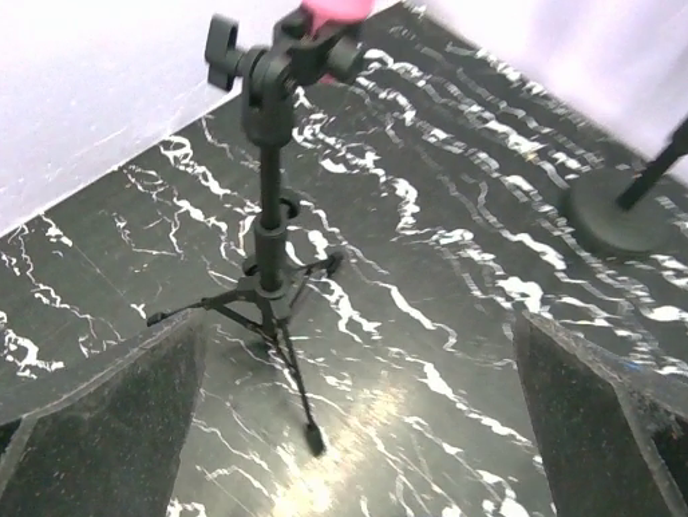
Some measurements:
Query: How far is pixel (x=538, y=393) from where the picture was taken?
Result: 5.0 inches
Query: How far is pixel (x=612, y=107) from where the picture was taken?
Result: 23.7 inches
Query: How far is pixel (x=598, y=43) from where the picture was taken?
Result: 22.5 inches
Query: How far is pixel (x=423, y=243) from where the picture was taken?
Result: 19.3 inches
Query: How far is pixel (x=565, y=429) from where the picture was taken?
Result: 4.4 inches
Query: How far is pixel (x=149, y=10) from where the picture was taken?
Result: 16.7 inches
